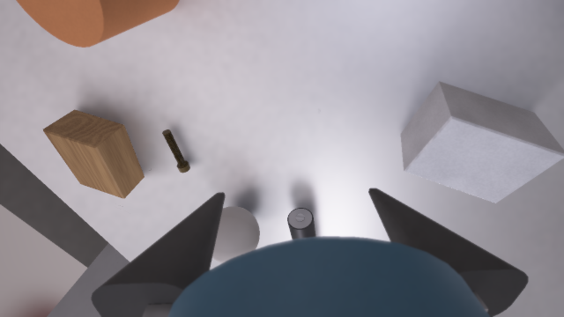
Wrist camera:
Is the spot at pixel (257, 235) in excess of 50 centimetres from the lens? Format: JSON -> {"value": false}
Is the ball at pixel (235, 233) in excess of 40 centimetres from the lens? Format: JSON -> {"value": false}
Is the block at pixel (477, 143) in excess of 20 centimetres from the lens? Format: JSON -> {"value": false}
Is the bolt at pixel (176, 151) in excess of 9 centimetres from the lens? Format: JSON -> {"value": true}
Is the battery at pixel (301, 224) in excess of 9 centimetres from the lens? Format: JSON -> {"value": true}
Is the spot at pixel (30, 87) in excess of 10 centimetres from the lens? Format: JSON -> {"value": true}
